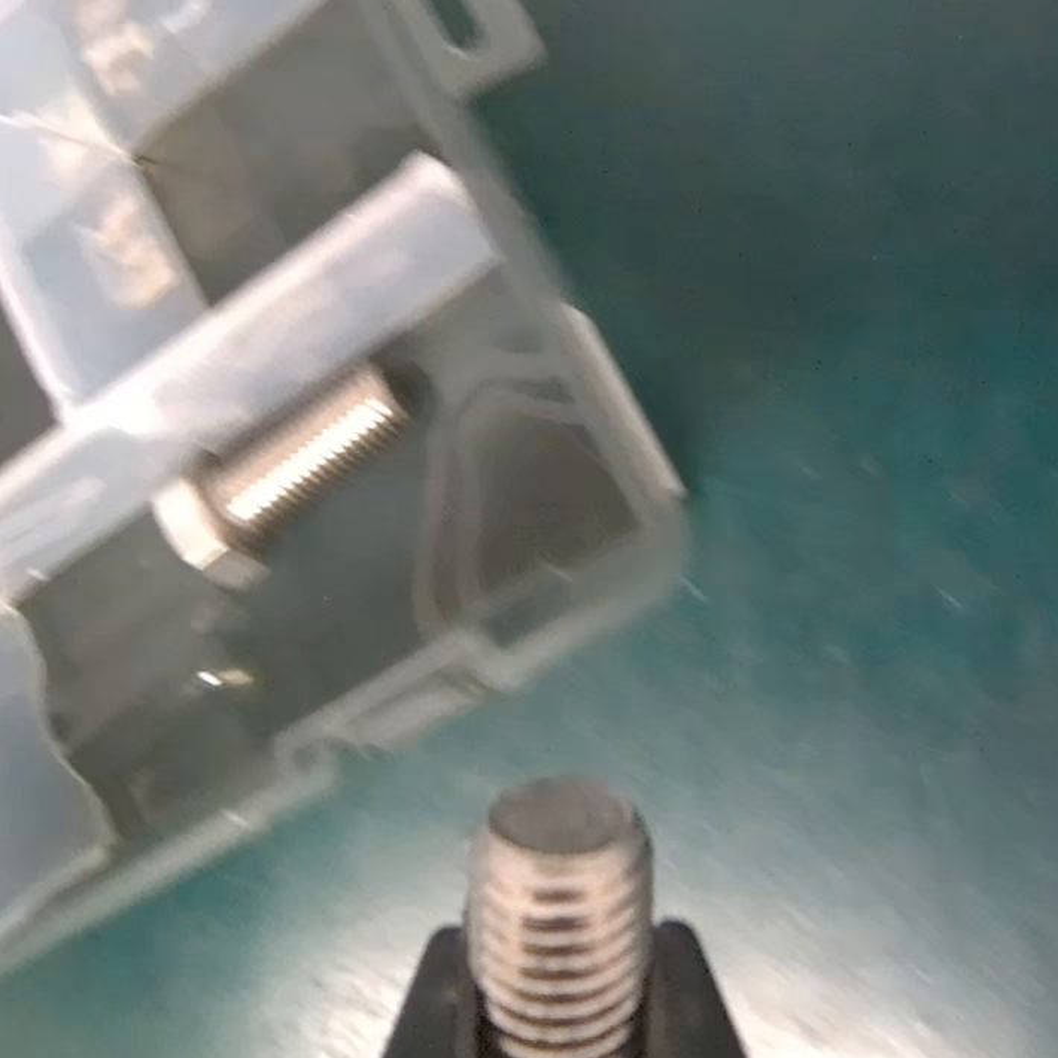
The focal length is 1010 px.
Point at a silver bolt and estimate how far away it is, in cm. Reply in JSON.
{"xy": [558, 915], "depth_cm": 6.6}
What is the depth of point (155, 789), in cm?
22.6
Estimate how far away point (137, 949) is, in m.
0.235
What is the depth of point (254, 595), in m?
0.222
